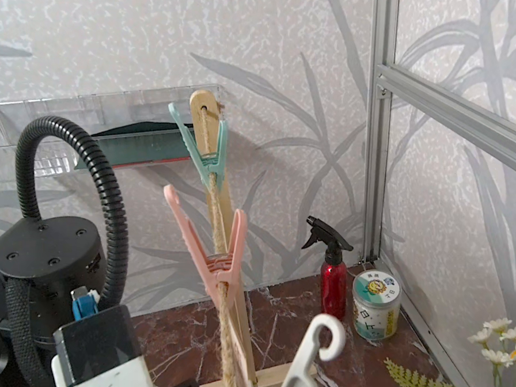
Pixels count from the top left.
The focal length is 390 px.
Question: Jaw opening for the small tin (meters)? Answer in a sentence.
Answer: The real width of the small tin is roughly 0.077 metres.

